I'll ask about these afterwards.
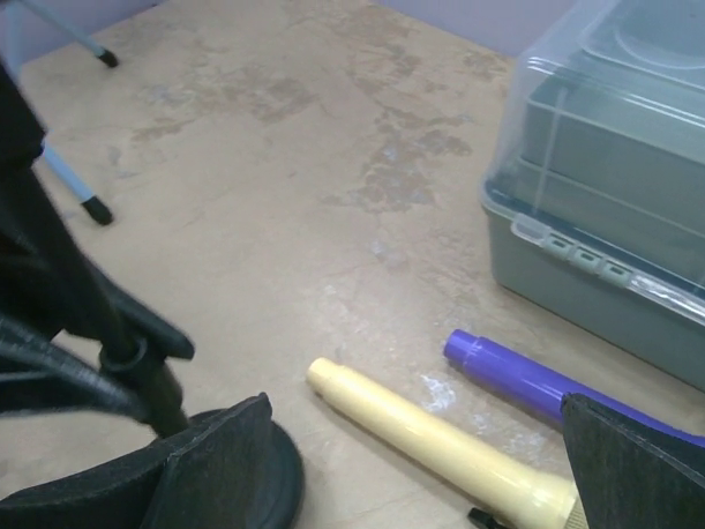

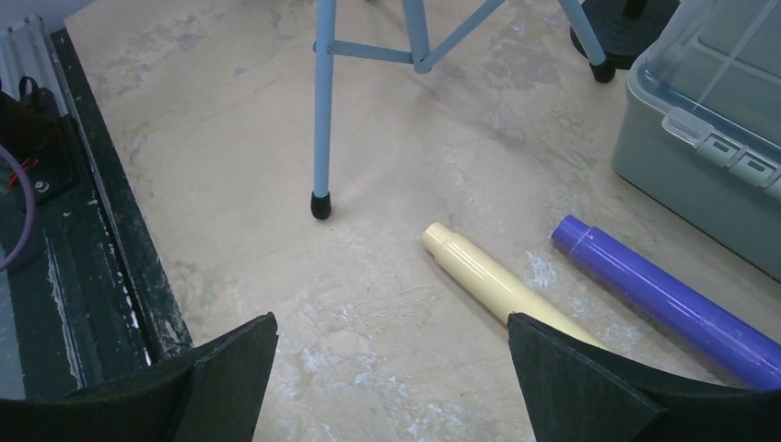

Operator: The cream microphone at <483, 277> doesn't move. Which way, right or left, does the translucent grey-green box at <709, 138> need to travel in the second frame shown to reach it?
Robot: left
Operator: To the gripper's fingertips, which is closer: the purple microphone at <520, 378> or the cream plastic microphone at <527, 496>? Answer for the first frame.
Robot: cream plastic microphone
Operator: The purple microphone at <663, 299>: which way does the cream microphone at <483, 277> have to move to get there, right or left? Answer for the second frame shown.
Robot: right
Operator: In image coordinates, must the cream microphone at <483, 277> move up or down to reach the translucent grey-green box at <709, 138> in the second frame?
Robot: up
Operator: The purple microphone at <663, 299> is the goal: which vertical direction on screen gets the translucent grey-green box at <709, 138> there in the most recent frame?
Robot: down
